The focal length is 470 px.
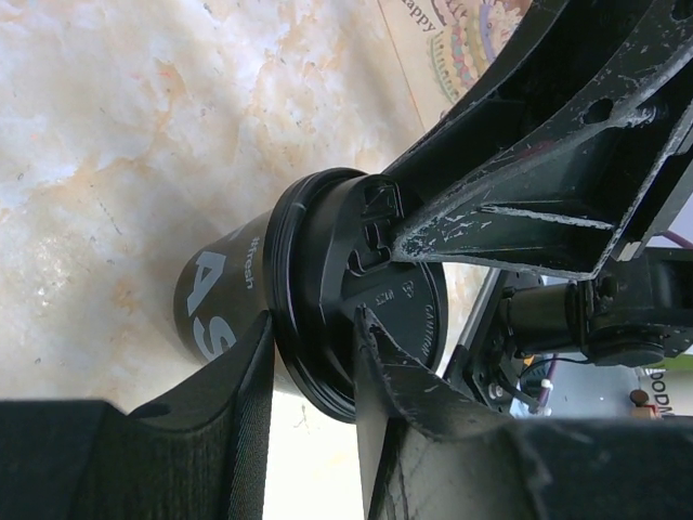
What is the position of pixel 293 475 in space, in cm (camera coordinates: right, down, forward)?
(-2.9, 11.5, 24.9)

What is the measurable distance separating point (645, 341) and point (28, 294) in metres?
0.39

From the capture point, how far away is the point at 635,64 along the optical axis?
14.5cm

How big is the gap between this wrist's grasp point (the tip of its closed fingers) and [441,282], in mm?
66

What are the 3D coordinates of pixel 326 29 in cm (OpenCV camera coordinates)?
(-1.5, -16.8, 33.9)

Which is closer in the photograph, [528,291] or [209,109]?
[209,109]

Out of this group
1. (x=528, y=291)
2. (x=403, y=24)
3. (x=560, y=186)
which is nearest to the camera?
(x=560, y=186)

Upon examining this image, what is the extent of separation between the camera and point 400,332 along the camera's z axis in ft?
0.56

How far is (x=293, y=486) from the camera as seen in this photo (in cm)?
24.7

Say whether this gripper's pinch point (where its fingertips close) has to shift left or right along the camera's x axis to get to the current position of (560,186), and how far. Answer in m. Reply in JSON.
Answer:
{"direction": "right", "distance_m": 0.087}

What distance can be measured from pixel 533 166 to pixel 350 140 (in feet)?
0.65

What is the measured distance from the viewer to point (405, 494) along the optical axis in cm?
6.6

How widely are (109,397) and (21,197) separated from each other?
0.284ft

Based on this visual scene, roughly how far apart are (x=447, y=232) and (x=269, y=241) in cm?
6.7

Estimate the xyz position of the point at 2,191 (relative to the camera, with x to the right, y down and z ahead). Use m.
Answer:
(-0.131, -0.026, 0.167)

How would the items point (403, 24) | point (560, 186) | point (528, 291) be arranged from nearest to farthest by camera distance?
point (560, 186) < point (403, 24) < point (528, 291)

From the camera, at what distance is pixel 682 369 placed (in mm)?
758

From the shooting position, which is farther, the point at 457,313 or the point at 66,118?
the point at 457,313

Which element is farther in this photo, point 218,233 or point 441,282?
point 218,233

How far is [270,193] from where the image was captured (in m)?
0.27

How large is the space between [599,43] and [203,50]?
0.19m

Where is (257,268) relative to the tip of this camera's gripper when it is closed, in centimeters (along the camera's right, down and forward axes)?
(-1.9, -1.7, 0.4)

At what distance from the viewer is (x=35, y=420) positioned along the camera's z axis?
0.102 ft

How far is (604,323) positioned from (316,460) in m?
0.24

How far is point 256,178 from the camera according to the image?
26.4 cm

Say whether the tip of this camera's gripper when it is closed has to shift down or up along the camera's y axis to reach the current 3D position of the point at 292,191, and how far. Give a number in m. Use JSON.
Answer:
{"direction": "up", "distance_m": 0.042}

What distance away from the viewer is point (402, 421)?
0.220 feet
